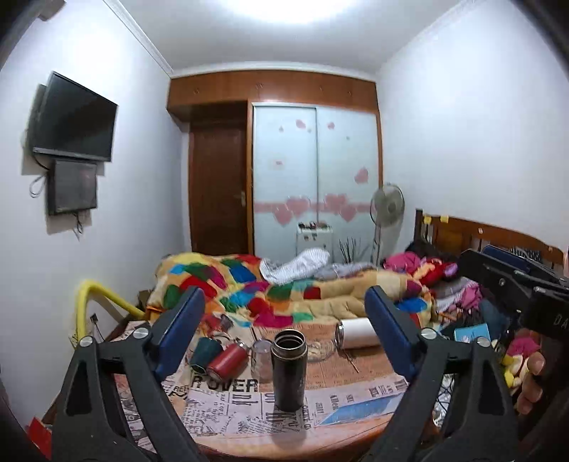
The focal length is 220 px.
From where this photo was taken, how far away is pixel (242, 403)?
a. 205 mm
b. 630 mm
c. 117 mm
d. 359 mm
d

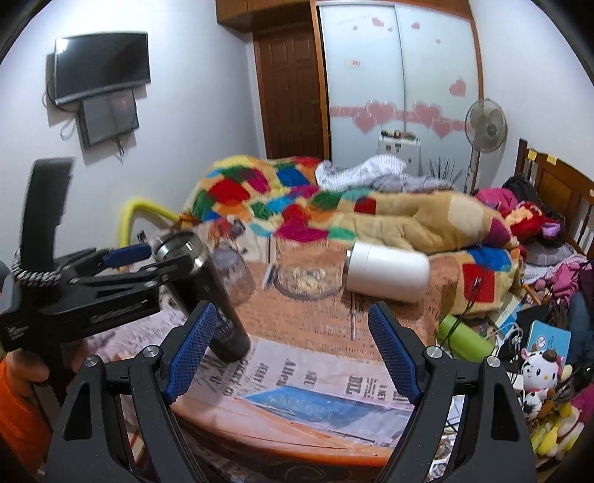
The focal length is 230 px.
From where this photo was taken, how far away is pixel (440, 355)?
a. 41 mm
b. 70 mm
b

